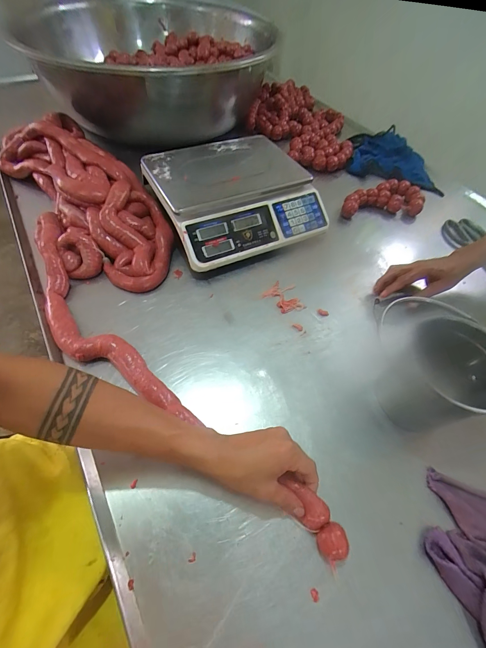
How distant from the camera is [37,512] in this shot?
1.207ft

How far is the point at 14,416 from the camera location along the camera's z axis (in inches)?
11.24

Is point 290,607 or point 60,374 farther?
point 290,607

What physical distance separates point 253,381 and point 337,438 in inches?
5.98

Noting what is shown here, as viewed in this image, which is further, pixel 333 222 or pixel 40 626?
pixel 333 222

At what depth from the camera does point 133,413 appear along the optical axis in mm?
336

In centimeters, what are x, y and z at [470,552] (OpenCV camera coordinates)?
(27.8, 28.0, 36.2)

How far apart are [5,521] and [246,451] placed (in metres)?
0.271

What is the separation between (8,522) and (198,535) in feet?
0.690

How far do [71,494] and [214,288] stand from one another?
1.293ft

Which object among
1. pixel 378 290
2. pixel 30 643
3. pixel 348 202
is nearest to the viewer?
pixel 30 643

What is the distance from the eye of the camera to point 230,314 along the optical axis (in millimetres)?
555

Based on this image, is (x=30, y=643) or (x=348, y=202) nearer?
(x=30, y=643)

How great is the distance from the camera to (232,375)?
0.490 m

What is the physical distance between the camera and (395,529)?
38.2cm

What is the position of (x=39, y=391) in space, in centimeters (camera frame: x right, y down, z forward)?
(-19.7, 6.5, 28.7)

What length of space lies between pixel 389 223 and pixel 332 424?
546 millimetres

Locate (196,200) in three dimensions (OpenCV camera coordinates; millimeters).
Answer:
(-91, -244, 582)

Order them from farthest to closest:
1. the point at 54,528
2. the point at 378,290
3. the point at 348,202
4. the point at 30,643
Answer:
the point at 348,202
the point at 378,290
the point at 54,528
the point at 30,643

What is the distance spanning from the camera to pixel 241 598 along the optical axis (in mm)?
334

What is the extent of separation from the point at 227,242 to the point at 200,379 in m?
0.278

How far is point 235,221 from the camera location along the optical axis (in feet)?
1.922

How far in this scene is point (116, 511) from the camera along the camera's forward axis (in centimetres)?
37.2
